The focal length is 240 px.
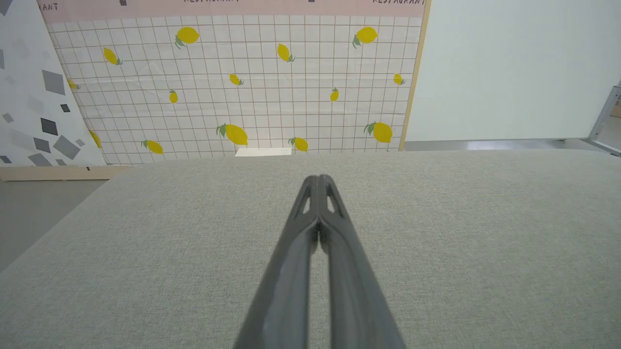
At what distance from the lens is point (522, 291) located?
8.37 inches

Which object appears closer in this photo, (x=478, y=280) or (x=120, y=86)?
(x=478, y=280)

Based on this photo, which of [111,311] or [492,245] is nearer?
[111,311]

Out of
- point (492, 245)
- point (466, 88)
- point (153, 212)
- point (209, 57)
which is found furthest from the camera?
point (466, 88)

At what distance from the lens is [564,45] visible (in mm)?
985

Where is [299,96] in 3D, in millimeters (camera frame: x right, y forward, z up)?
(-34, 896, 263)

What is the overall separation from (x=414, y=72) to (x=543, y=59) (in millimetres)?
698

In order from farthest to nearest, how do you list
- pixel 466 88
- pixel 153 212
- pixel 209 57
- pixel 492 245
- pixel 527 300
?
pixel 466 88
pixel 209 57
pixel 153 212
pixel 492 245
pixel 527 300

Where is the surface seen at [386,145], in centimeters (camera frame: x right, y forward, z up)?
(33.1, 100.9, 9.1)

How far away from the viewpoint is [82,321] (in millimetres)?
202

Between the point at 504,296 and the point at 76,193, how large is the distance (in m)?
1.428

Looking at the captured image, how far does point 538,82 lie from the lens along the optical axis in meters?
1.065

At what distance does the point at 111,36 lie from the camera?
76.5 centimetres

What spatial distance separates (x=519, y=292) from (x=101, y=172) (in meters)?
1.404

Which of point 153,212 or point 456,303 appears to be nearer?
point 456,303

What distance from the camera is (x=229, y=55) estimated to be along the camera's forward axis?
2.678ft

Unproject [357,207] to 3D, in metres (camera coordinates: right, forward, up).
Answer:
(0.064, 0.316, -0.054)

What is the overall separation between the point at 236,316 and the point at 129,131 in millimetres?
1027

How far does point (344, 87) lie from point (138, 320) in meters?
0.853

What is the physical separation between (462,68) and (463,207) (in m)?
0.984

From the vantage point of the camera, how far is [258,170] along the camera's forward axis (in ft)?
1.376

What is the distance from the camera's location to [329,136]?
0.983 metres

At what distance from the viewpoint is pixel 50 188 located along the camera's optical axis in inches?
40.54
